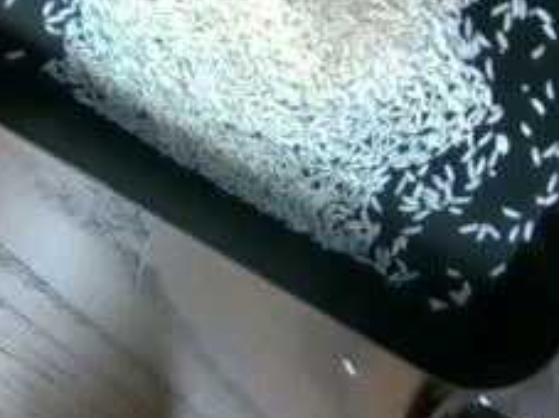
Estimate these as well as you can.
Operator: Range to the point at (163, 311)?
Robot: Around 28.9cm.
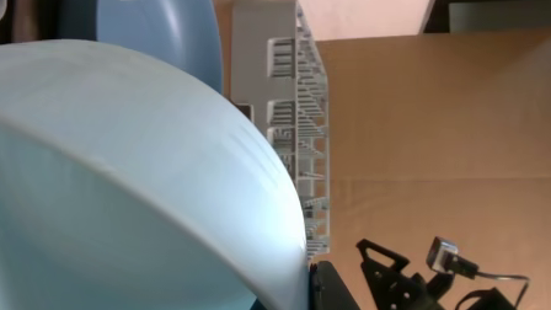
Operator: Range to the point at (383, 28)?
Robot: Around 105.7cm.
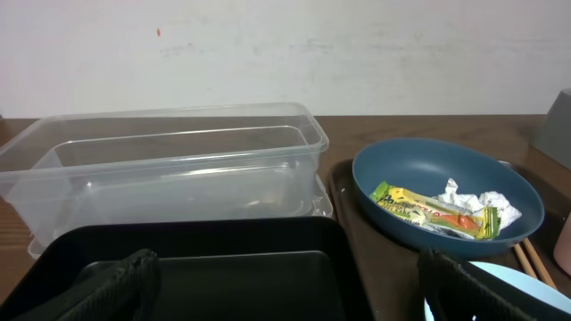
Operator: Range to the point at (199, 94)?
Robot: Around 57.8cm.
